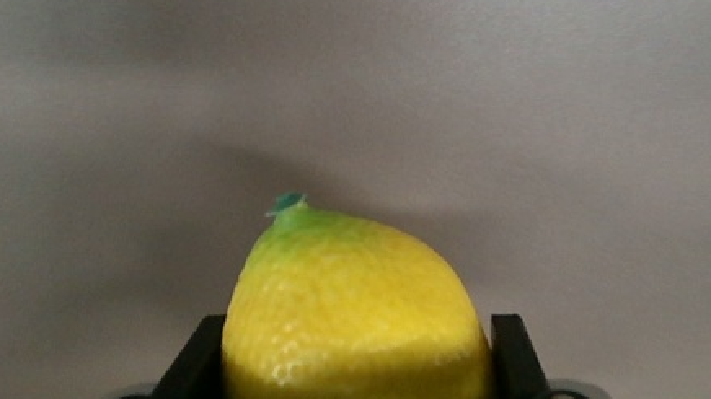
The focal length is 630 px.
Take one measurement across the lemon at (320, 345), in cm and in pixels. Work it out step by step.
Physical size ≈ 5.7 cm
Opposite edges: (222, 345), (486, 345)
Apparent size = 486 - 222 = 264 px
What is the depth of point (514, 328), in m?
0.143
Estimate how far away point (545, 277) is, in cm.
22.6
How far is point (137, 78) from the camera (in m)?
0.207
